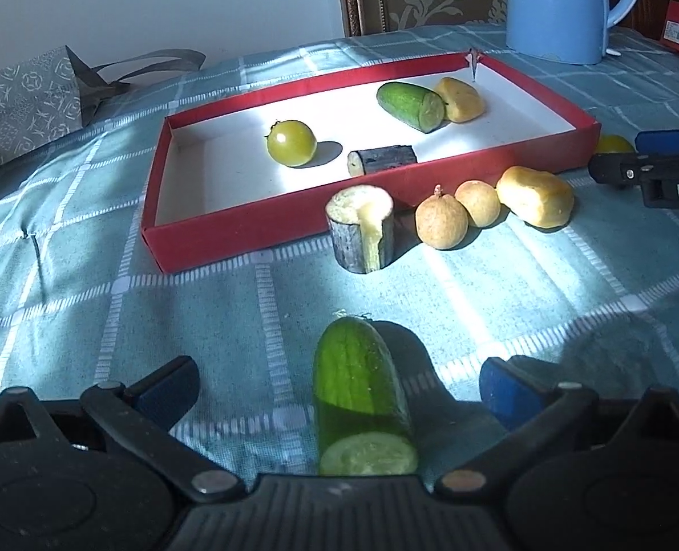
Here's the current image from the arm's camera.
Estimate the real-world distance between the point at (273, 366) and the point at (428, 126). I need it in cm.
23.1 centimetres
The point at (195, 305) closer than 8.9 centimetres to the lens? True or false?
false
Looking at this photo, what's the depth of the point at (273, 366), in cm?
18.8 centimetres
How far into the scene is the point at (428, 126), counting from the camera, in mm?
321 millimetres
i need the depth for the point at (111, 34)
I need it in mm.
609 millimetres
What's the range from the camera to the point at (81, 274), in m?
0.250 metres
